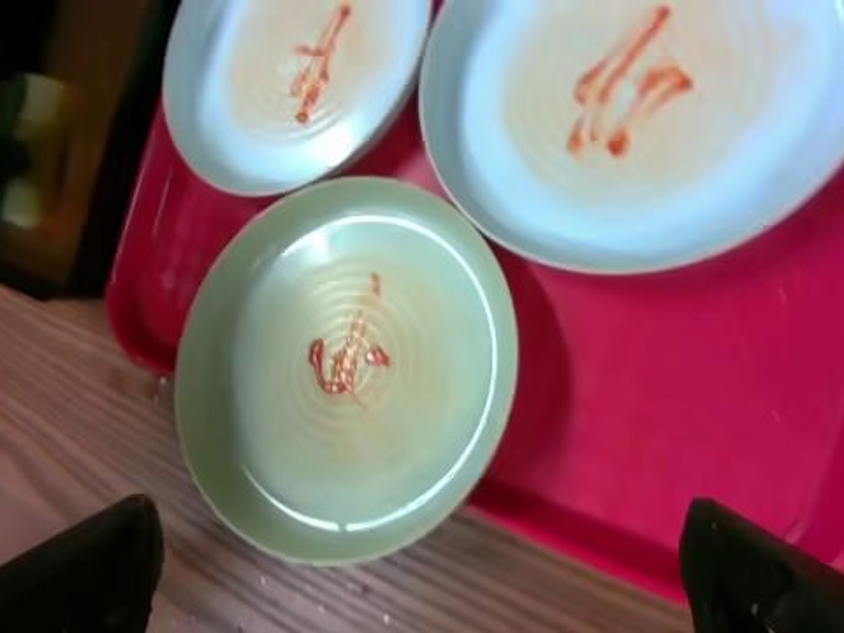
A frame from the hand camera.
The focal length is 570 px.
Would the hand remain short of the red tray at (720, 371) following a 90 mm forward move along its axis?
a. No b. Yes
b
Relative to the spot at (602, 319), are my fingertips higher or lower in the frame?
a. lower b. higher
a
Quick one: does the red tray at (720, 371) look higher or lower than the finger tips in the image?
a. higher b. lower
a
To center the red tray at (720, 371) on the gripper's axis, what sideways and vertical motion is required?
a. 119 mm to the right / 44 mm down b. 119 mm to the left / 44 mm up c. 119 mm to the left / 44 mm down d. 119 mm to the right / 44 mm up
a
